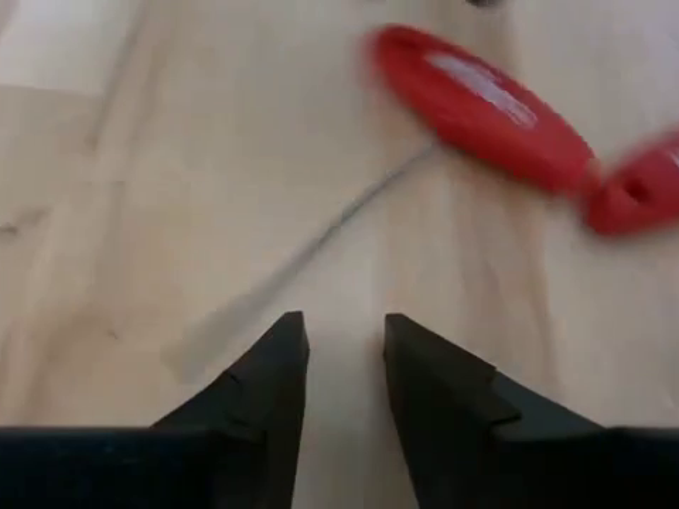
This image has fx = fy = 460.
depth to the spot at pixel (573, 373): 11.2 centimetres
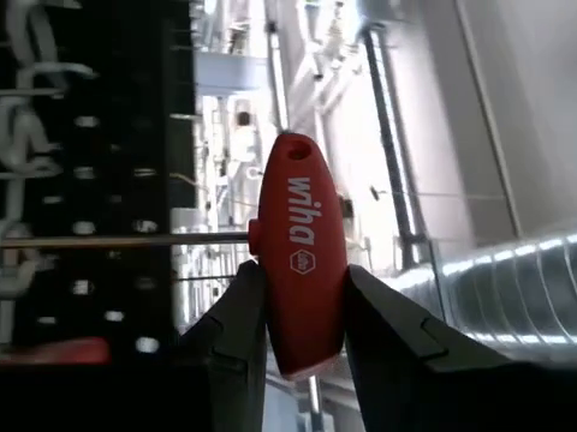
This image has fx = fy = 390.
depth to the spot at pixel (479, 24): 236.9 centimetres
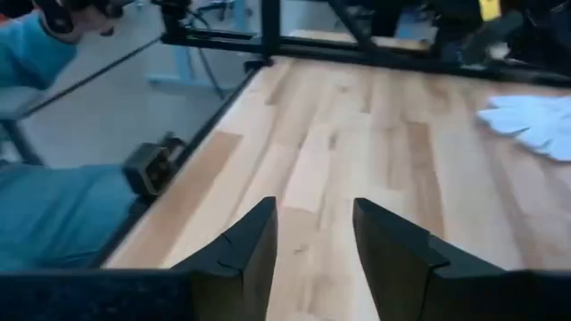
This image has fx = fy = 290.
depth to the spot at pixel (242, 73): 62.5 centimetres
